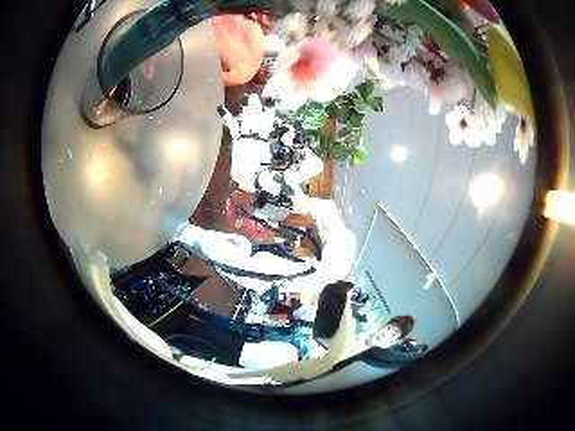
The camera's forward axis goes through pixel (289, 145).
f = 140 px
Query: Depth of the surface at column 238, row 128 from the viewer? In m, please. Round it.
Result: Roughly 0.28 metres
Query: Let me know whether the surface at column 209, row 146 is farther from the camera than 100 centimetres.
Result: No
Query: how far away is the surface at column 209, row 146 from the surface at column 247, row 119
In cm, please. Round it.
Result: Roughly 41 centimetres
